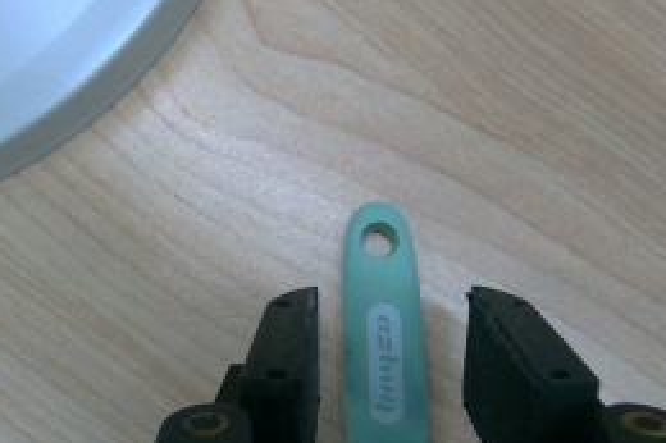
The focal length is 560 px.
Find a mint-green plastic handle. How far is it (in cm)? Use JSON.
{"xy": [382, 321], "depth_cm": 12.0}
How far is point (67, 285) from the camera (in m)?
0.125
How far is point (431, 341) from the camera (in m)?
0.125
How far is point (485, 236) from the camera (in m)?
0.127
